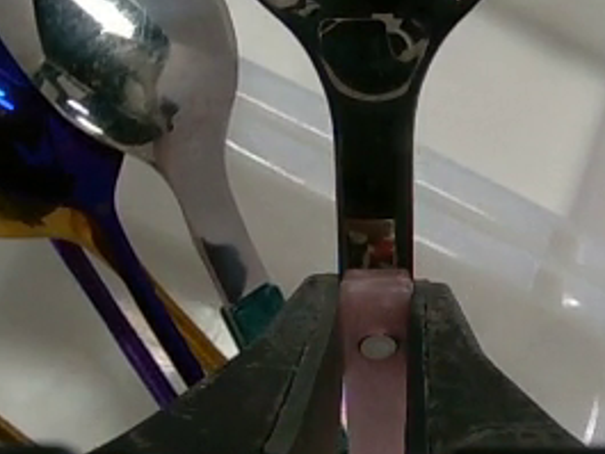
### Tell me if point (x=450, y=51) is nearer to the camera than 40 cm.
Yes

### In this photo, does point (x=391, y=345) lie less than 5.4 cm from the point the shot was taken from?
No

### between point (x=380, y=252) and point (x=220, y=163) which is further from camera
Point (x=220, y=163)

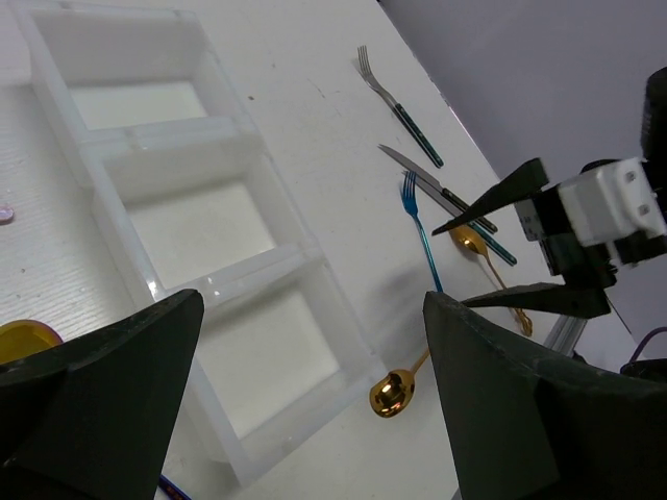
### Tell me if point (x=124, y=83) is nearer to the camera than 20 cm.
No

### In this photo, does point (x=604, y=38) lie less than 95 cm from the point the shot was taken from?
Yes

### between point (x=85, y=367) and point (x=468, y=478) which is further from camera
Point (x=468, y=478)

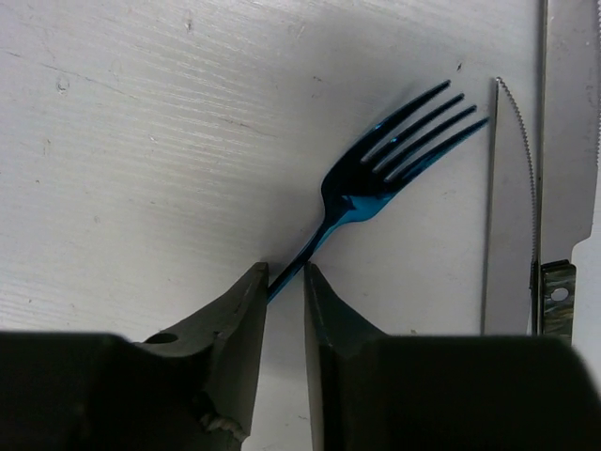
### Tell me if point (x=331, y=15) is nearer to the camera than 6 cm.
No

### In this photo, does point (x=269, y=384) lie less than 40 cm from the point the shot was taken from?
Yes

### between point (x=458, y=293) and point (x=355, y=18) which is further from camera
Point (x=458, y=293)

